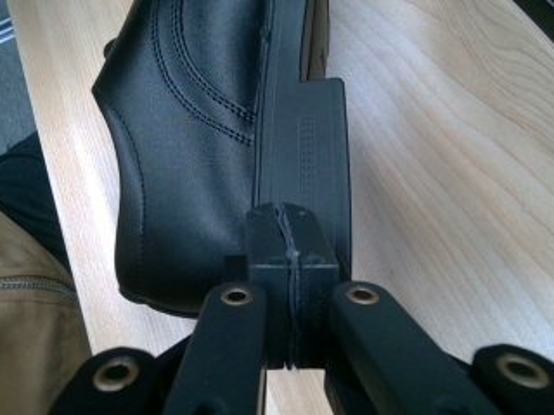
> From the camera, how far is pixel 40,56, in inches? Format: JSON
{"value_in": 10.1}
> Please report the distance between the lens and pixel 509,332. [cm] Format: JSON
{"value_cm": 18.1}
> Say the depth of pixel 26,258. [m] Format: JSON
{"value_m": 0.234}
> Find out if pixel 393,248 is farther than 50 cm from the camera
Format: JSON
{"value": false}
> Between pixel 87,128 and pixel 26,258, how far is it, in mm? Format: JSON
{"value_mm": 95}
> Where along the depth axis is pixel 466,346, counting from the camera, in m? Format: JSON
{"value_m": 0.180}
